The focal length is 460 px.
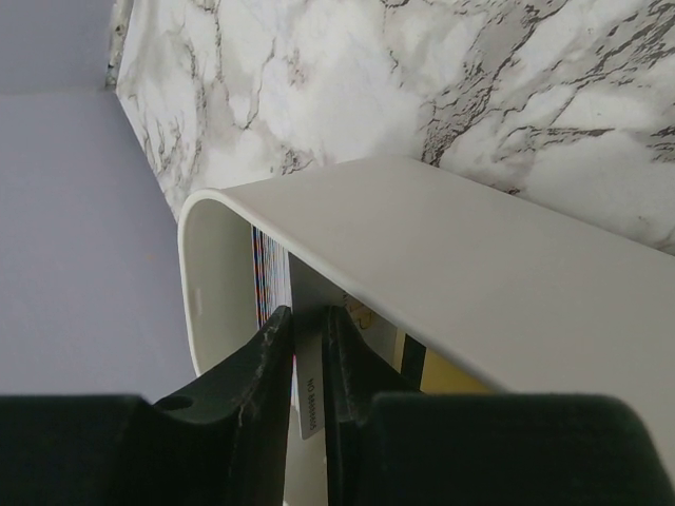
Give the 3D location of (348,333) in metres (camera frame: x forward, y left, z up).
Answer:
(0.115, -0.003, -0.020)

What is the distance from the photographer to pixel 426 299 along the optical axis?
0.10 metres

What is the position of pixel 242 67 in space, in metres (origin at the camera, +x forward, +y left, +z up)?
(0.229, 0.048, 0.093)

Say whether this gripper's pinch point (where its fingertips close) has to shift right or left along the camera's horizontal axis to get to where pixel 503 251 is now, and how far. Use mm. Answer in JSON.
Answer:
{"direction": "right", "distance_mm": 50}

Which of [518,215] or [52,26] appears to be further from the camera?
[52,26]

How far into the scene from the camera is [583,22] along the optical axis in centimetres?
11.6

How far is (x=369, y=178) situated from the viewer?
150 millimetres

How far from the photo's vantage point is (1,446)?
0.03 meters

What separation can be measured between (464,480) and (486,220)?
0.11m

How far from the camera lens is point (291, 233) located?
11.6cm

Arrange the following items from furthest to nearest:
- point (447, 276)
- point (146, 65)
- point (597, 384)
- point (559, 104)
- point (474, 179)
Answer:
point (146, 65) → point (474, 179) → point (559, 104) → point (447, 276) → point (597, 384)

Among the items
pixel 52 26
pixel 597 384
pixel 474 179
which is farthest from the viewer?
pixel 52 26

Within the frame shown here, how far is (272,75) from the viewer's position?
21.4 cm

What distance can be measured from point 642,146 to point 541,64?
0.04 metres

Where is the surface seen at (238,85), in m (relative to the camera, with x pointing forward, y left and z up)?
(0.236, 0.051, 0.086)

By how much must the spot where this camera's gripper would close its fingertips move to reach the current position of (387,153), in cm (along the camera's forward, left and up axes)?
(2.8, -2.7, 5.9)

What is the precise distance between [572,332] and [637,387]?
1.5 centimetres

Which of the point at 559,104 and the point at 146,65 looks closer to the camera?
the point at 559,104

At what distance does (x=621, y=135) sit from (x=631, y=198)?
1.7 centimetres

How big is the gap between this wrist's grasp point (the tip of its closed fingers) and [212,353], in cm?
6.9

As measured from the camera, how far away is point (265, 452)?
0.07 m

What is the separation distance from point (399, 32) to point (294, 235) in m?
0.09

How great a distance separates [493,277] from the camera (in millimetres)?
105

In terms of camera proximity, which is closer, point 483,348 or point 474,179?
point 483,348

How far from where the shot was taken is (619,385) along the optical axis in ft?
0.26

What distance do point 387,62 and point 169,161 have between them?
0.21m

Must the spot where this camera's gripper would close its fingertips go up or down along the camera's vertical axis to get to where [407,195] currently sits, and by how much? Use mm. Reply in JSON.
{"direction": "up", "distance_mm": 38}
